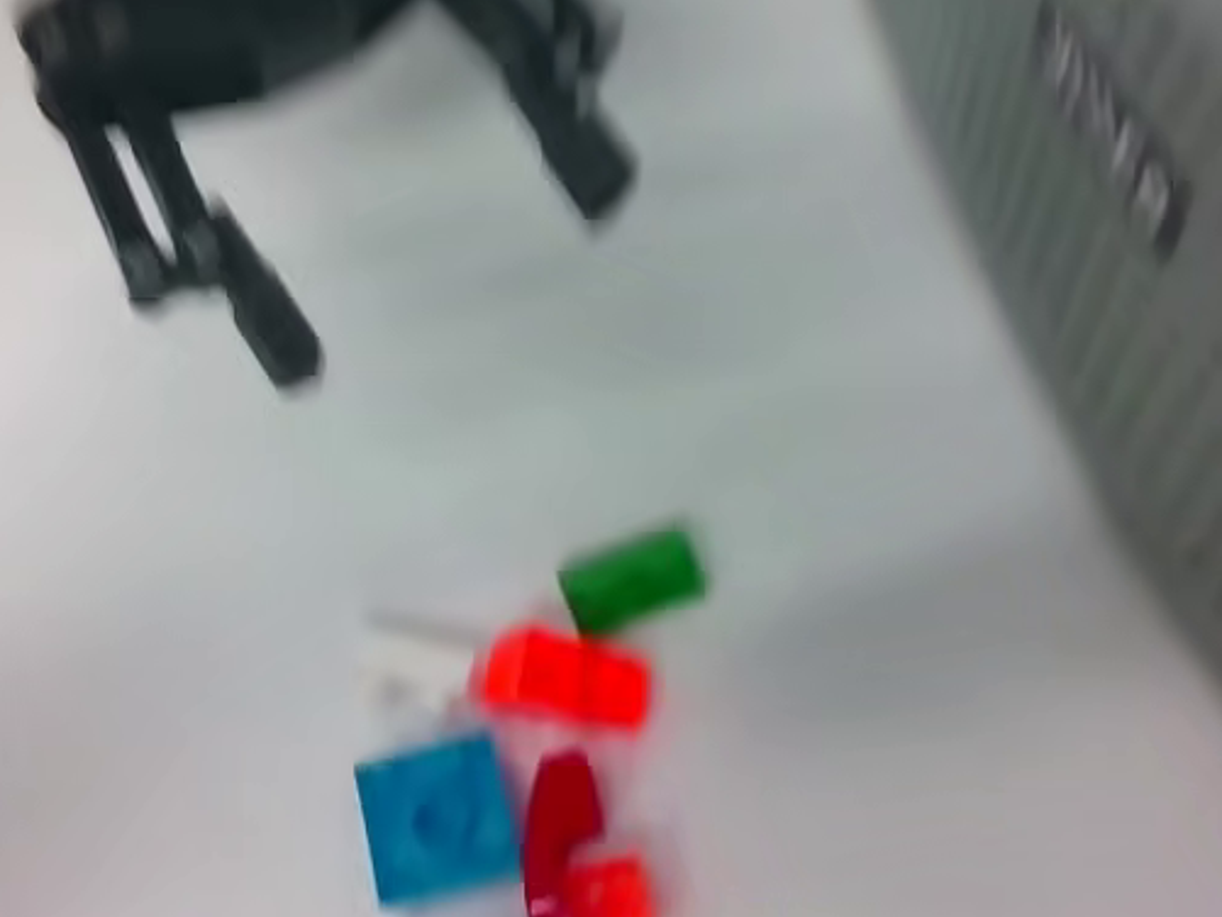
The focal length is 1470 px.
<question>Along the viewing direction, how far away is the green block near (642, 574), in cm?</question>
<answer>about 34.0cm</answer>
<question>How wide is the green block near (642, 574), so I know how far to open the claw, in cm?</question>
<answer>about 1.7cm</answer>
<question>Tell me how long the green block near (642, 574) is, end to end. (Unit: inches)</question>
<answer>about 1.2in</answer>
